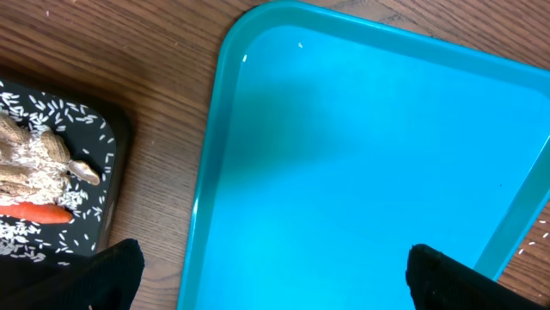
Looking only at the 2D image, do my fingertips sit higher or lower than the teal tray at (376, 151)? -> lower
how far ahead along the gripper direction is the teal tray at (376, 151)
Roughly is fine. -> 6 in
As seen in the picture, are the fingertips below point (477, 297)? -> no
